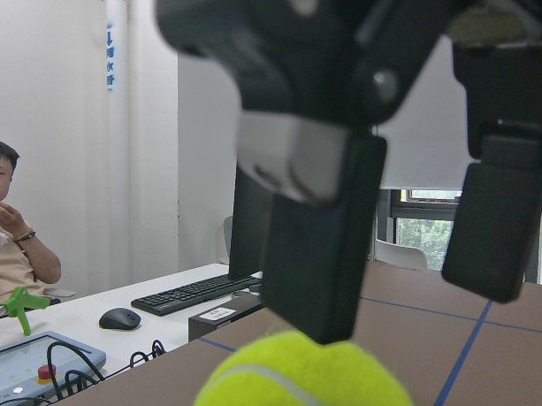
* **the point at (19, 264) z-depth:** 1.54 m
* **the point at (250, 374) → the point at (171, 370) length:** 0.54 m
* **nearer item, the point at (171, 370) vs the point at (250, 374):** the point at (250, 374)
